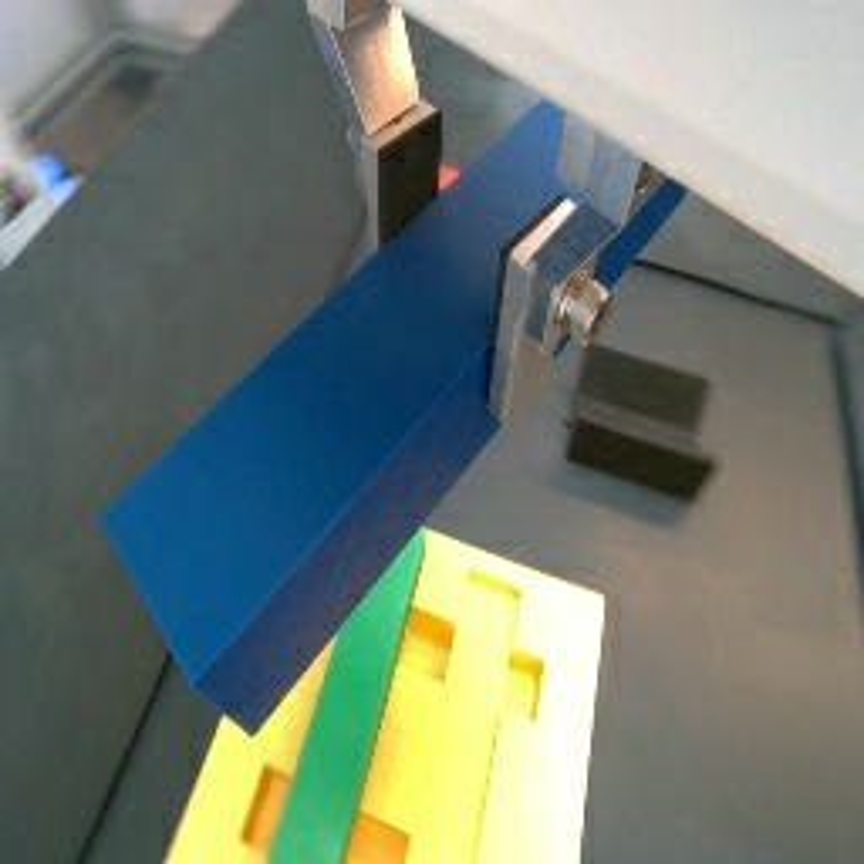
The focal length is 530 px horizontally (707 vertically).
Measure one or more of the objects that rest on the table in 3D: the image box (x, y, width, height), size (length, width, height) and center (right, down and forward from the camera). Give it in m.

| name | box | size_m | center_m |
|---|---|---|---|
| black plastic block | [567, 348, 149, 152] | [0.116, 0.089, 0.048] | [0.192, -0.009, 0.493] |

